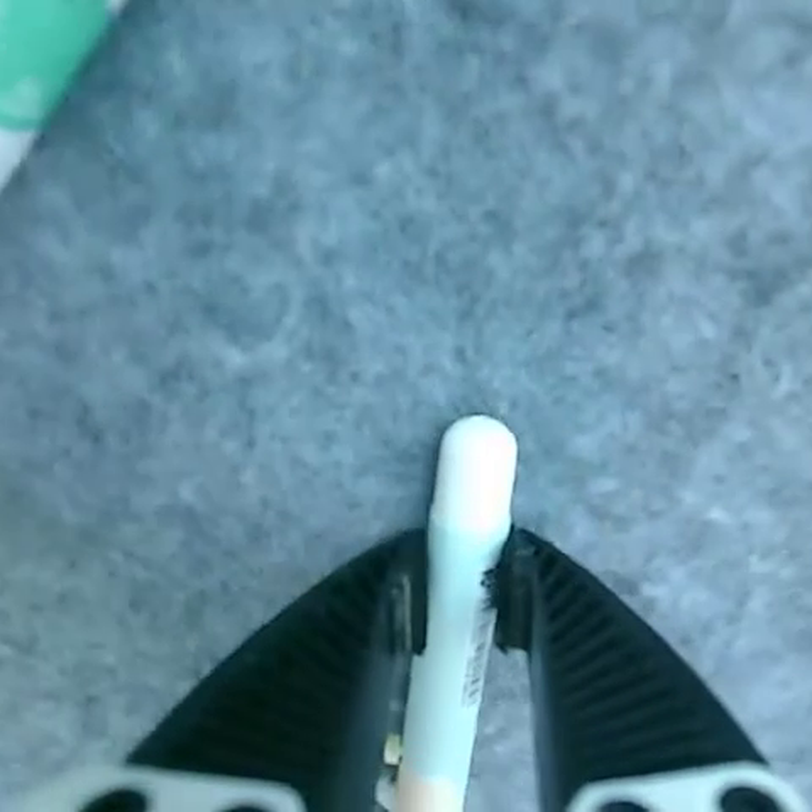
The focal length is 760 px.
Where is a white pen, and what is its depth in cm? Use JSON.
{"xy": [476, 466], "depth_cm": 11.2}
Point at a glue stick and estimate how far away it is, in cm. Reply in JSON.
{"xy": [5, 75], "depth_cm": 8.4}
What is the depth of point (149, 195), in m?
0.103
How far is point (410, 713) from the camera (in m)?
0.124
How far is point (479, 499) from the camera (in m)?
0.113
